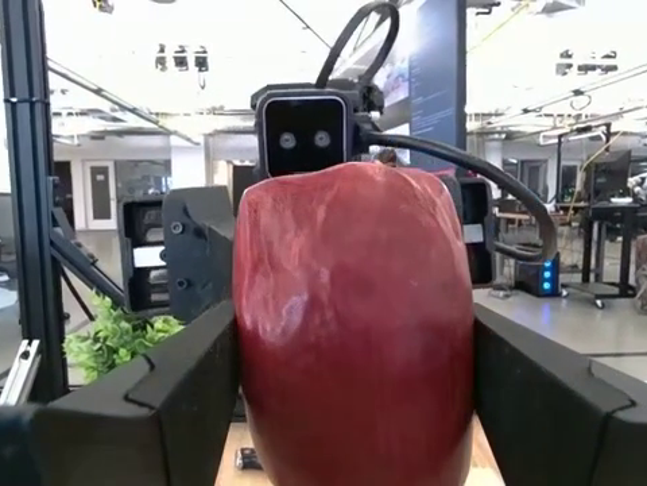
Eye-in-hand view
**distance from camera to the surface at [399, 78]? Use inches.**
39

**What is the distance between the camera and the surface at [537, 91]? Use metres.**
4.95

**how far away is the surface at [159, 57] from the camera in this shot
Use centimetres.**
478

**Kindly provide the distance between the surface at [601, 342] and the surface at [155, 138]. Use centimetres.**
460

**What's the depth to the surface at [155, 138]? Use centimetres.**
484

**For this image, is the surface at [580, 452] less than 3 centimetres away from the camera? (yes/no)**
No.

